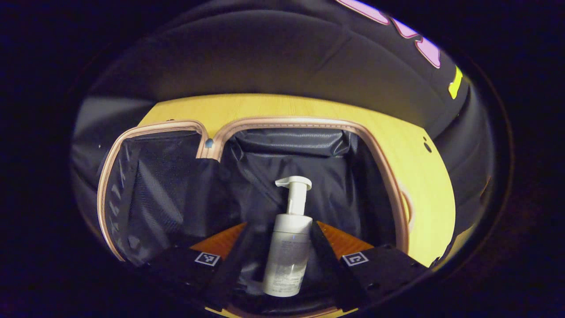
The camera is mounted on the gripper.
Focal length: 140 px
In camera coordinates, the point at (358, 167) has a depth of 20.2 centimetres.
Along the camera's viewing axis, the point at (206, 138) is 16.4 centimetres out.
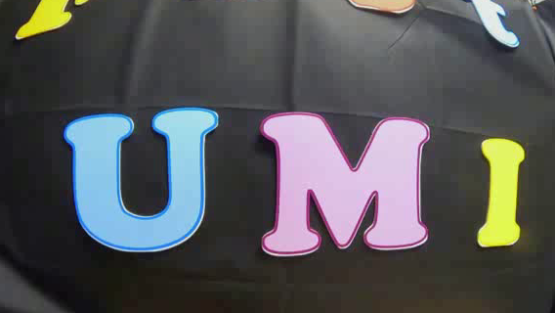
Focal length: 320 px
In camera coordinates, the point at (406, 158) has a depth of 64.4 centimetres.
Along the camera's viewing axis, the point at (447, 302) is 60.2 centimetres out.
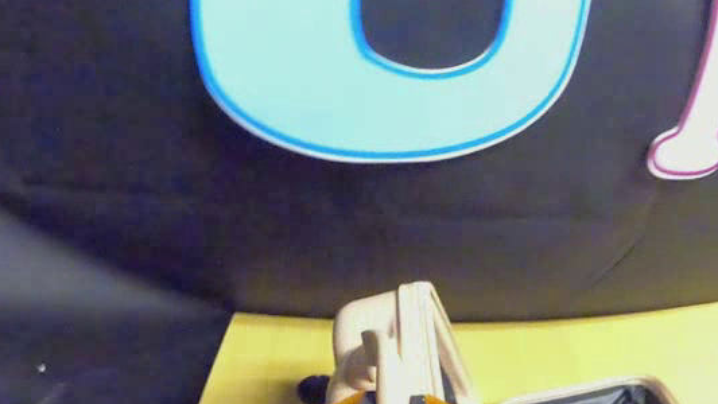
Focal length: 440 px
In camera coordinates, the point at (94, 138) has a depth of 32.0 centimetres.
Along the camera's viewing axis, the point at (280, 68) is 28.8 centimetres out.
